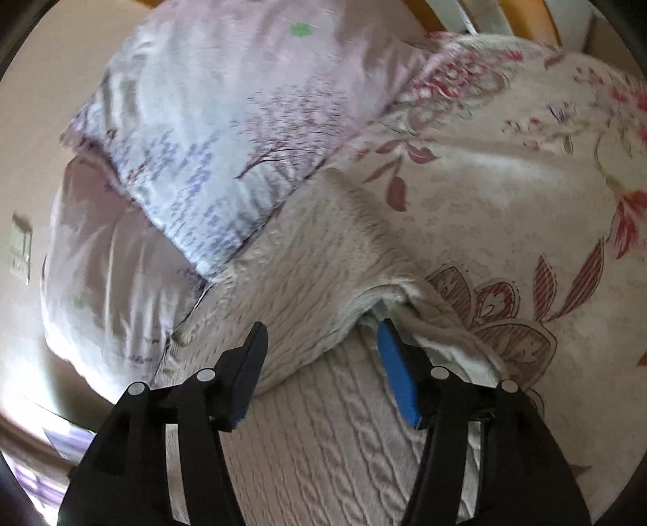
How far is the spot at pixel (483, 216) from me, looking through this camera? Around 119 mm.
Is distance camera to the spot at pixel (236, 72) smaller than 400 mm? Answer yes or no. Yes.
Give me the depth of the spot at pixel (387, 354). Around 98 mm.
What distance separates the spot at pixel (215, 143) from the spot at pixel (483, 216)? Around 250 mm.
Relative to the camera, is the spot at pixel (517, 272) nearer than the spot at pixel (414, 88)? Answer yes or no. Yes.
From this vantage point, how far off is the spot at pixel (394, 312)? Around 119 mm.
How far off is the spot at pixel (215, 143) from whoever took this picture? Around 223 mm.
